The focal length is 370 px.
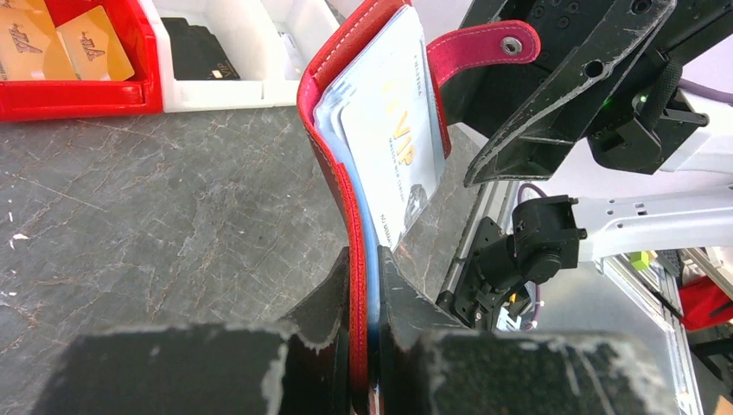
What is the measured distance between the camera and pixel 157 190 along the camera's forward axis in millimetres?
338

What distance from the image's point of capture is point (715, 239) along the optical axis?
1.256 ft

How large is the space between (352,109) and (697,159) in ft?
1.100

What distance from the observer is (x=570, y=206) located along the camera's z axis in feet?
1.435

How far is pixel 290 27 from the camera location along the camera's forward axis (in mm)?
543

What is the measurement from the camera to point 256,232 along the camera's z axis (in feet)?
1.223

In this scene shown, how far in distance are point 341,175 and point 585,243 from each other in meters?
0.389

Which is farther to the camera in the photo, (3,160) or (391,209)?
(3,160)

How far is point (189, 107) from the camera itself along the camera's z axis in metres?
0.363

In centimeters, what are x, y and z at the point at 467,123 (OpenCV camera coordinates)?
(6.2, -5.6, 24.6)

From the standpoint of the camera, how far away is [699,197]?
15.35 inches

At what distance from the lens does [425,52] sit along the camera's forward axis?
0.155 m

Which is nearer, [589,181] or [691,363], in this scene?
[589,181]

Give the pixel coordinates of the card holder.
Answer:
(343,194)

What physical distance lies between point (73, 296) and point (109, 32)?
244mm

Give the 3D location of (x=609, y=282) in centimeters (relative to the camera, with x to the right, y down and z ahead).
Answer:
(47.3, 14.7, 73.9)

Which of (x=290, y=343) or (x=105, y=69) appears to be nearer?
(x=290, y=343)

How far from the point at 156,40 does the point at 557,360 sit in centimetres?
39.1
